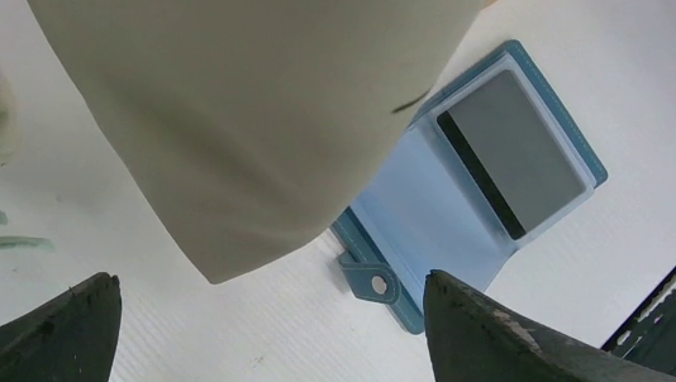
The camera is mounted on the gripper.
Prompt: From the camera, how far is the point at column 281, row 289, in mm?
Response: Around 301 mm.

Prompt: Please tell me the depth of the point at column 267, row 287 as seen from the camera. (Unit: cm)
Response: Around 29.9 cm.

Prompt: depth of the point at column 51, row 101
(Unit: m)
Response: Around 0.275 m.

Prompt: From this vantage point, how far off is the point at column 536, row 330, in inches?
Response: Around 4.0 in.

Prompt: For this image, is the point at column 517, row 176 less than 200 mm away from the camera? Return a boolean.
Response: False

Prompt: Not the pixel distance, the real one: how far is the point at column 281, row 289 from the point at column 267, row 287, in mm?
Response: Around 8 mm.

